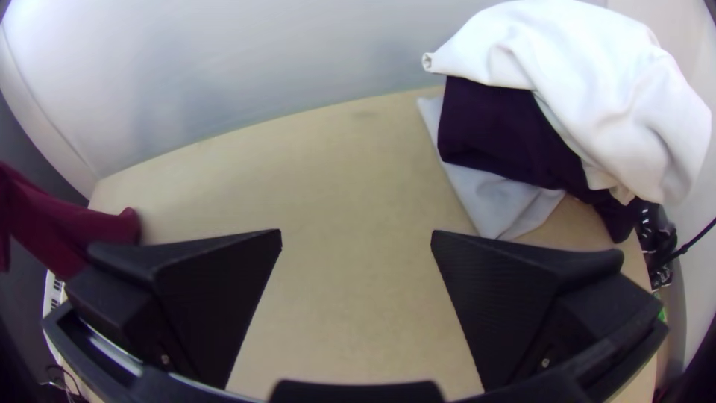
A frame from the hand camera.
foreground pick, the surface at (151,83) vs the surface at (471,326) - The surface at (471,326).
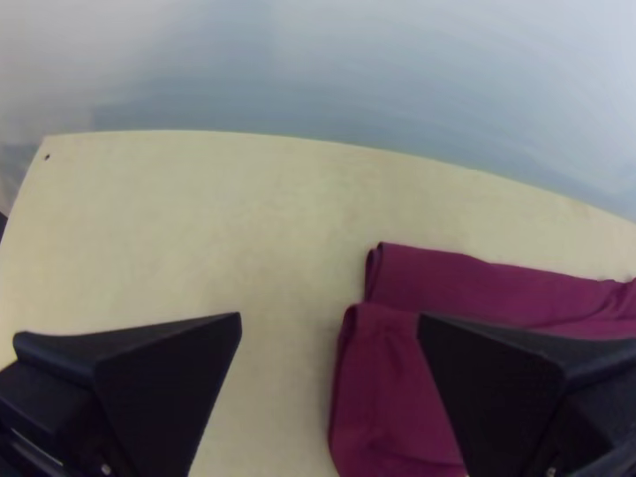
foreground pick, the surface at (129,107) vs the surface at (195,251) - The surface at (195,251).
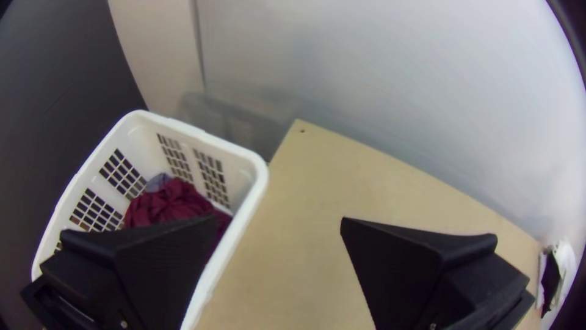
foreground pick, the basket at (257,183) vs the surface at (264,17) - The basket at (257,183).
